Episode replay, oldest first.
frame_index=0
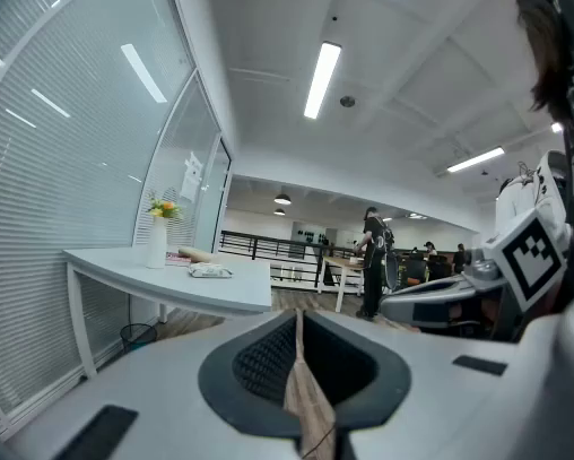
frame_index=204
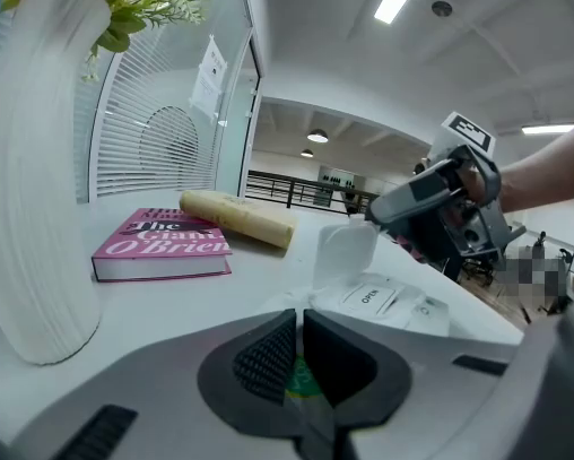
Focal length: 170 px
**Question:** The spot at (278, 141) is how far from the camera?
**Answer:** approximately 356cm

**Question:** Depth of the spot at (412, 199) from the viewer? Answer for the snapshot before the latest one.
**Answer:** approximately 374cm

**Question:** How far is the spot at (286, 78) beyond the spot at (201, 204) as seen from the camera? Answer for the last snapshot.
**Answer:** approximately 179cm

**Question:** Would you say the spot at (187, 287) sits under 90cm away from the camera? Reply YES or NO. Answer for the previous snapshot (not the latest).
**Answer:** YES

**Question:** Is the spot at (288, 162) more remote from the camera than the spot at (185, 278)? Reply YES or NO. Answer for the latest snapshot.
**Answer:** YES

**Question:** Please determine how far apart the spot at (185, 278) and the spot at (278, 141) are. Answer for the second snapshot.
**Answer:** approximately 395cm

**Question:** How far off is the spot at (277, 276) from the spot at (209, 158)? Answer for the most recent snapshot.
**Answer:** approximately 134cm

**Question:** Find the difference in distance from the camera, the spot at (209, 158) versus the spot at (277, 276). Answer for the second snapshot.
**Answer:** approximately 101cm

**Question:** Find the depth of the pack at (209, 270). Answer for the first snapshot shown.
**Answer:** approximately 73cm

